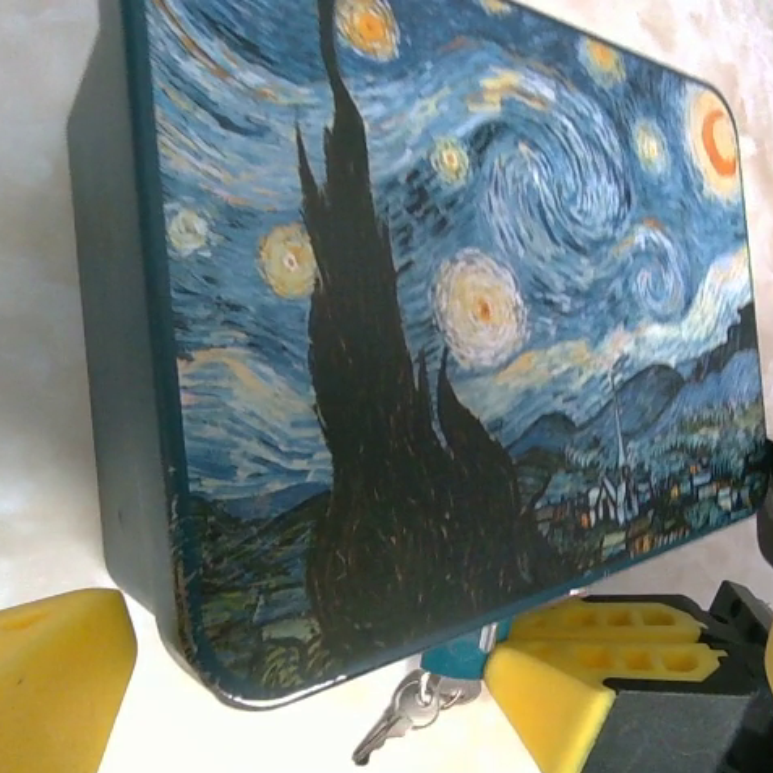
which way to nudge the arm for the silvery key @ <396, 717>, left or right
Left.
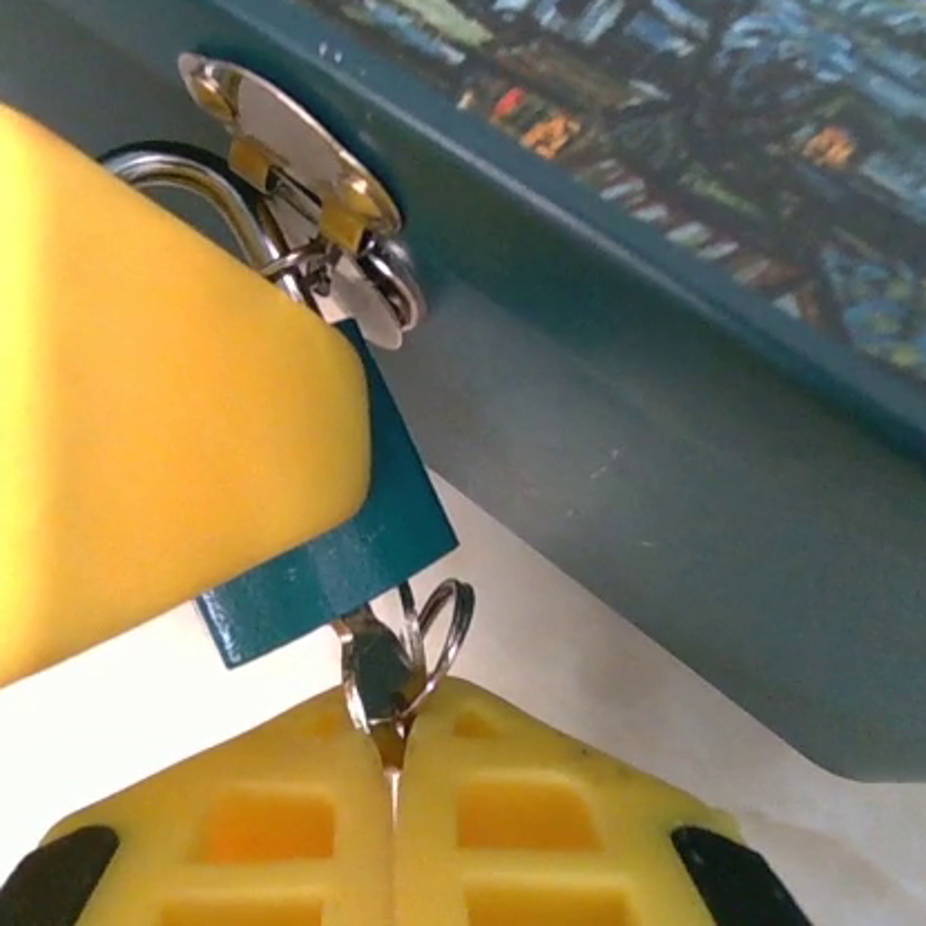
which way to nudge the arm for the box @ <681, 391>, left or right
Right.
